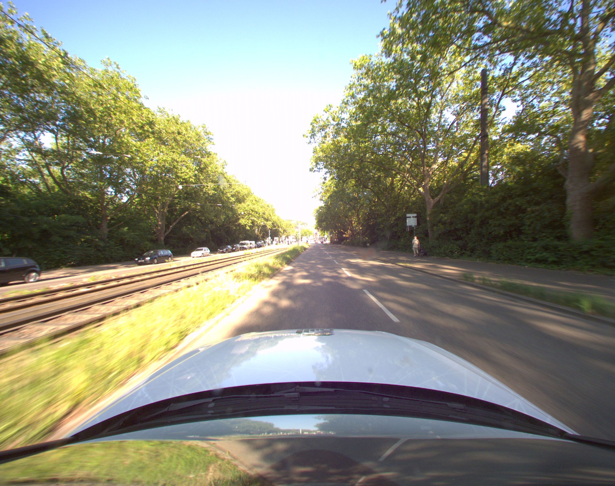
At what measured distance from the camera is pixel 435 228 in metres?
17.2

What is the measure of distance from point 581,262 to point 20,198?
34290mm

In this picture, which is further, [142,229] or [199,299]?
[142,229]

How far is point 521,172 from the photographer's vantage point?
1123 cm

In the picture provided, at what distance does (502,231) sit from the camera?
11401mm

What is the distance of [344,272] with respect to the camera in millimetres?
11371

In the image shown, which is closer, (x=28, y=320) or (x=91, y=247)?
(x=28, y=320)

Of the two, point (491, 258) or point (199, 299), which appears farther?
point (491, 258)

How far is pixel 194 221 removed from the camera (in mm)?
43382

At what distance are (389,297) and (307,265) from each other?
8.91 metres

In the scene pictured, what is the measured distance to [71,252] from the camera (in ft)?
66.6

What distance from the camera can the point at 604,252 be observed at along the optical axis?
7606mm

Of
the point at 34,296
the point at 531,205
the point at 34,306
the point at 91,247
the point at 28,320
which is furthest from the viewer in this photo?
the point at 91,247

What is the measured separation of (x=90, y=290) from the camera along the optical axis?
743 cm

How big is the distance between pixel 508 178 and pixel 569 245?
14.2ft

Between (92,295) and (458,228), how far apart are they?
2039 cm

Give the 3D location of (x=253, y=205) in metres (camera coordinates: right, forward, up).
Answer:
(-14.28, 55.82, 8.54)

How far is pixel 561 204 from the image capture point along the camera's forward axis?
31.0 ft

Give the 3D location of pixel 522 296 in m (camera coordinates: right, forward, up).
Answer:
(5.29, 5.79, -1.37)

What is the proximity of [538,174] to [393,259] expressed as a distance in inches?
340

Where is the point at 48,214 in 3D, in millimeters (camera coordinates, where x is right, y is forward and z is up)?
(-24249, 21168, 2462)

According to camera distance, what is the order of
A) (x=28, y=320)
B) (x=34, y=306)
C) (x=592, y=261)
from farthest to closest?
(x=592, y=261), (x=34, y=306), (x=28, y=320)

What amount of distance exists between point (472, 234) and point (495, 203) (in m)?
2.40
